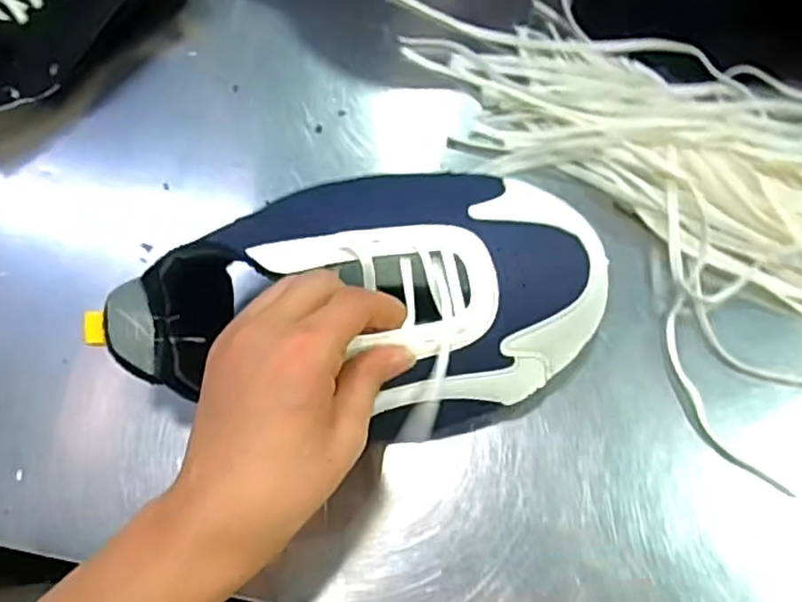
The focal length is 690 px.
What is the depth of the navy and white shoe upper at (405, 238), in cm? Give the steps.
Edges: (84, 314), (605, 314)
Physical size ≈ 27.1 cm
Apparent size = 605 - 84 = 521 px
Distance from the camera = focal length · physical size / apparent size = 690 · 27.1 / 521 = 35.9 cm
